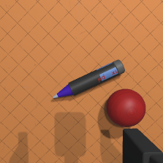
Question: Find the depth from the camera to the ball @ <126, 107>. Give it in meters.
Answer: 0.225

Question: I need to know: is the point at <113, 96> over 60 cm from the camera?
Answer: No

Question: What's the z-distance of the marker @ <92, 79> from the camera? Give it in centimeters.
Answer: 24.3

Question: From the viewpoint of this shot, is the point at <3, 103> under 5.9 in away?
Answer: No

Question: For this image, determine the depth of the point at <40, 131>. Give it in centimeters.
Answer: 26.2

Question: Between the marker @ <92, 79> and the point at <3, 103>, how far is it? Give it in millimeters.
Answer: 112

